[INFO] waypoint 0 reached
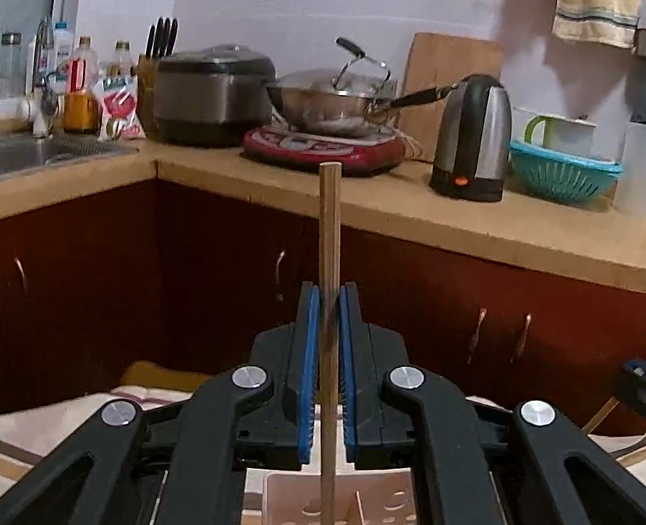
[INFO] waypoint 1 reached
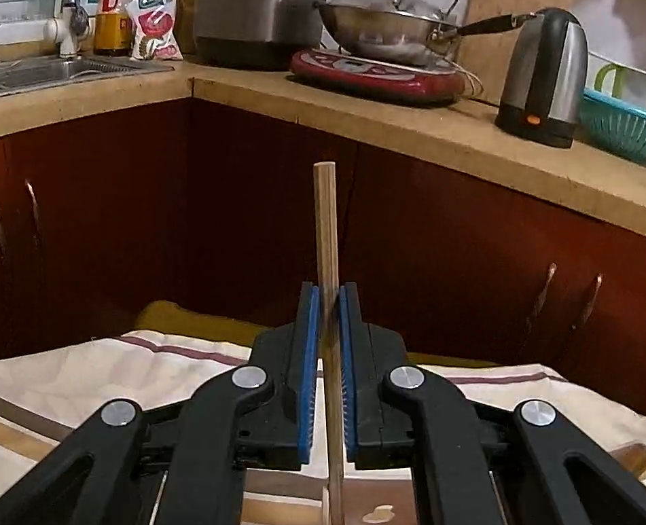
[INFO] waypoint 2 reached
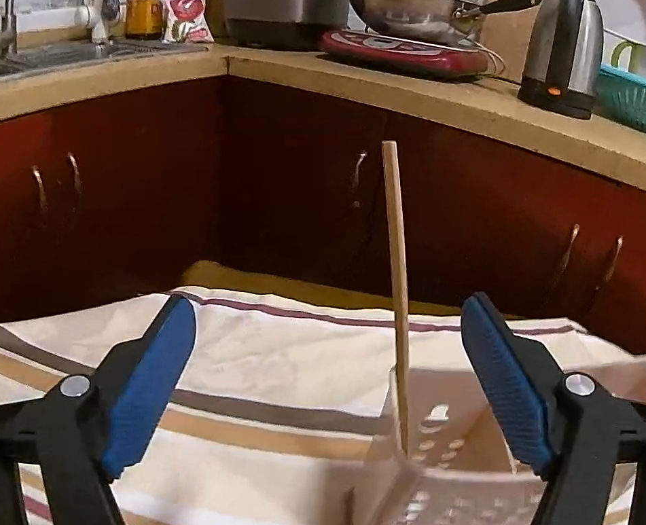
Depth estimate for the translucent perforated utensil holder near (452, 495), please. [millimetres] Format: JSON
{"value_mm": 154}

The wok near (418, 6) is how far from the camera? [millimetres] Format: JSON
{"value_mm": 686}

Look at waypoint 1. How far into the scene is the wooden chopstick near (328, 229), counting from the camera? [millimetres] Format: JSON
{"value_mm": 119}

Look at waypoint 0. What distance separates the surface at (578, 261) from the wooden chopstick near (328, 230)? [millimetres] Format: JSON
{"value_mm": 561}

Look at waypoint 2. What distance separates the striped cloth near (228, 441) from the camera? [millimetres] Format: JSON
{"value_mm": 303}

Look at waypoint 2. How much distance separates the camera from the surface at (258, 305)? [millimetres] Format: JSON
{"value_mm": 461}

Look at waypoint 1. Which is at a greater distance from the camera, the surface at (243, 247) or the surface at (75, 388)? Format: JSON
{"value": "surface at (243, 247)"}

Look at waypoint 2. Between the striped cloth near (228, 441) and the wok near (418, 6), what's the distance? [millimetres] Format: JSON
{"value_mm": 783}

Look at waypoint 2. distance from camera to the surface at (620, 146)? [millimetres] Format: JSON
{"value_mm": 483}

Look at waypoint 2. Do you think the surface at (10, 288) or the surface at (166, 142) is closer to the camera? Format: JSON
{"value": "surface at (10, 288)"}

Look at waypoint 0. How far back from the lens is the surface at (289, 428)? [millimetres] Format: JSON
{"value_mm": 74}

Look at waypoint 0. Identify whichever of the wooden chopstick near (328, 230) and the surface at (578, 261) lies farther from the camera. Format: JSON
{"value": "surface at (578, 261)"}

